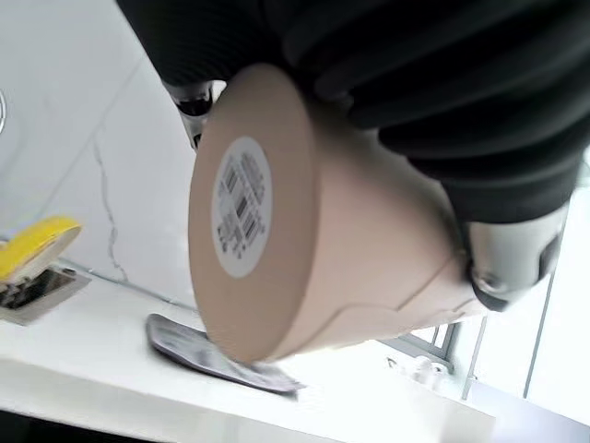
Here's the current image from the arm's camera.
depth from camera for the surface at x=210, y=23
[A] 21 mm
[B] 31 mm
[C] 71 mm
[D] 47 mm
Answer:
C
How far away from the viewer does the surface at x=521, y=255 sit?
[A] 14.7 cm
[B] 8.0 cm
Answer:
B
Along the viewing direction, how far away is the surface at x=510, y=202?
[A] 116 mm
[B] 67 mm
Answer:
B
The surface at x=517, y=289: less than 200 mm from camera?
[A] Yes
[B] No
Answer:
A
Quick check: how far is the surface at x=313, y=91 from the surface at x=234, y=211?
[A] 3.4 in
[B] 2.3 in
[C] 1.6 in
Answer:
C
